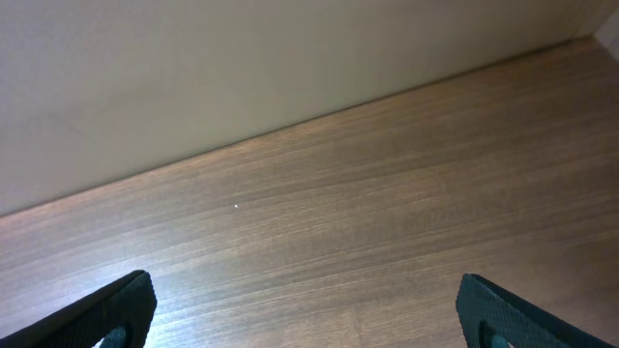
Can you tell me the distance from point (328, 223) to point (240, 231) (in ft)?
0.427

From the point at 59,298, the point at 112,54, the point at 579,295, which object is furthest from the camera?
the point at 59,298

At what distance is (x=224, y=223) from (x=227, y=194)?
0.151 ft

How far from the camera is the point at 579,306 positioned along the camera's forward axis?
36.2 cm

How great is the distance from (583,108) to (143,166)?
69.0cm

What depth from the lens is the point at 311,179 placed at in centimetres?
47.7

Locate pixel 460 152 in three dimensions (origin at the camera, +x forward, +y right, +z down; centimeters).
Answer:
(45.8, 22.6, -3.1)

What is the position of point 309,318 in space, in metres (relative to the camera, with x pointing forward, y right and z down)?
(0.400, 0.003, 0.186)

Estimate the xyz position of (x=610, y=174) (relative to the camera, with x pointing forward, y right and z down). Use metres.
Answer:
(0.415, 0.406, 0.002)

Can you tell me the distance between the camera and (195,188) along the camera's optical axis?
50.2cm

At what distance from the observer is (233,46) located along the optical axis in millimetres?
354

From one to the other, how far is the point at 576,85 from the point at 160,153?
65.6cm

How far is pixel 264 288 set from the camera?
423 millimetres

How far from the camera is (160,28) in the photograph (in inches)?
12.31

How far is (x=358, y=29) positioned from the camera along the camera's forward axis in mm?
377

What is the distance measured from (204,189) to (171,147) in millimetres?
85

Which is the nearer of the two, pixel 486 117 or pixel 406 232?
pixel 406 232

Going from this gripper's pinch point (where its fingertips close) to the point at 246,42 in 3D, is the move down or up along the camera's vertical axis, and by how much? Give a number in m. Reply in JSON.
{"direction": "up", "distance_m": 0.183}

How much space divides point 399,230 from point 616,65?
42.7 cm

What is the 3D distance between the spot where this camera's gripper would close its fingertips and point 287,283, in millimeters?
347

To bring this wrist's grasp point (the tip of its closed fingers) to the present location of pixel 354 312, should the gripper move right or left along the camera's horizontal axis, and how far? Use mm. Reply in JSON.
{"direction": "right", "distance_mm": 61}

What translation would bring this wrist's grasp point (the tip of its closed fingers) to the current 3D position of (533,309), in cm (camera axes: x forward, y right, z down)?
(-2.6, 5.1, -0.4)

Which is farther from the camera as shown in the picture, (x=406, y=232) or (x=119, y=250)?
(x=119, y=250)

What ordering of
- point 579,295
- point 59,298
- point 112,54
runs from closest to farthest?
point 112,54, point 579,295, point 59,298

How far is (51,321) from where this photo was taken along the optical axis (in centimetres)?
6.2

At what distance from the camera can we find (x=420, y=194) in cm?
44.2

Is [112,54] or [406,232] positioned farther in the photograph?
[406,232]
